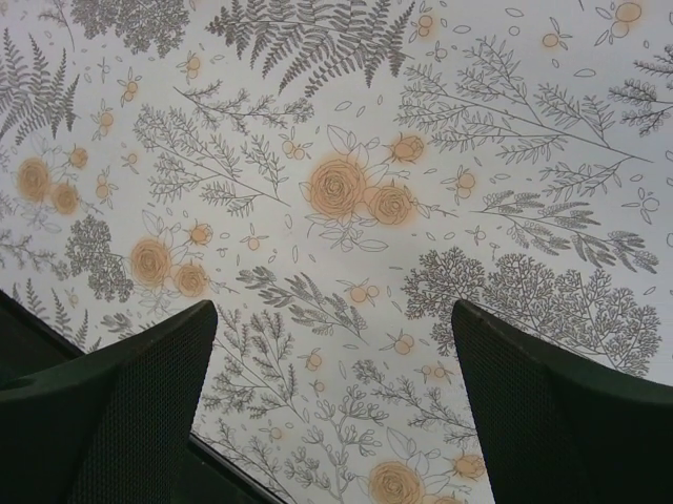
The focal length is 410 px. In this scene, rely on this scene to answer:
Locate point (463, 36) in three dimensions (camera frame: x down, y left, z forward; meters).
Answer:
(-0.143, -0.082, 0.265)

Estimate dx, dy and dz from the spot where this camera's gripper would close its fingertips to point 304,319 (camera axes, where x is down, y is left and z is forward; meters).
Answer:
(0.028, 0.023, 0.159)

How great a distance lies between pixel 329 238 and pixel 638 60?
0.22 m

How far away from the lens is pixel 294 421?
1.035 feet

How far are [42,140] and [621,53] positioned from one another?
45.3 cm

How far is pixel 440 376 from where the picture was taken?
0.28 meters

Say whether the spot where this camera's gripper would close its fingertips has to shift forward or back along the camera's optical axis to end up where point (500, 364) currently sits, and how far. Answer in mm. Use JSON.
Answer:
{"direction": "back", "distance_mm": 43}

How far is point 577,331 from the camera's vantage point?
0.843 feet

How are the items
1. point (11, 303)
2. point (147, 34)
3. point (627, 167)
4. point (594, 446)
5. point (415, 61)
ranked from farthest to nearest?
point (11, 303), point (147, 34), point (415, 61), point (627, 167), point (594, 446)

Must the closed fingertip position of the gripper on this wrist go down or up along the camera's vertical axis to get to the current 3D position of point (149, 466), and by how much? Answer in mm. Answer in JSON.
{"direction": "down", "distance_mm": 31}

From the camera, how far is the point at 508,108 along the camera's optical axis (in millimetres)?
260

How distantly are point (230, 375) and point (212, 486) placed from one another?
3.82 inches

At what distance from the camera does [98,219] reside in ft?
1.17

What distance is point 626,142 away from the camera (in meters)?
0.24

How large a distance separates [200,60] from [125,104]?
0.08 m

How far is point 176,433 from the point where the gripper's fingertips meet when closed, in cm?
6.4

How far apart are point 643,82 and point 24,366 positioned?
0.54m

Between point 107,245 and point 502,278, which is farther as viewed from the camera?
point 107,245

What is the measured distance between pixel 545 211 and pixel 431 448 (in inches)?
7.00

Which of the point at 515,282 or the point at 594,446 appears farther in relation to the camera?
the point at 515,282

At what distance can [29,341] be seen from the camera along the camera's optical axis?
38.8cm

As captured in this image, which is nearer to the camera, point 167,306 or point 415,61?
point 415,61

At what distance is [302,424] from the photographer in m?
0.31

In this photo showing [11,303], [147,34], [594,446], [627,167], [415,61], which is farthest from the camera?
[11,303]

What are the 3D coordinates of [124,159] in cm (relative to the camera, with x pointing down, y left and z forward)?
(-8.2, 17.9, 34.5)

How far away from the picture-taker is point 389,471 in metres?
0.30

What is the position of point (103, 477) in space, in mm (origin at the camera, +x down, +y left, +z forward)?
(43, 45, 79)
